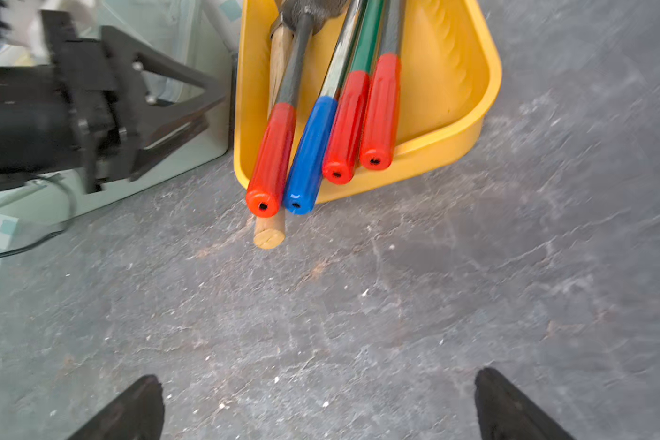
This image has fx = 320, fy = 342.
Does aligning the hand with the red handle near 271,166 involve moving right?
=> no
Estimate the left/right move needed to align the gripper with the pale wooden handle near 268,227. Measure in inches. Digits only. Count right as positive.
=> -1.4
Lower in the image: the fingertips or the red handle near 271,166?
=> the fingertips
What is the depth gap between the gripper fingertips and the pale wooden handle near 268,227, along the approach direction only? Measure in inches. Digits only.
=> 5.6
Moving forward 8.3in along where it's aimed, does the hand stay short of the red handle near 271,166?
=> no
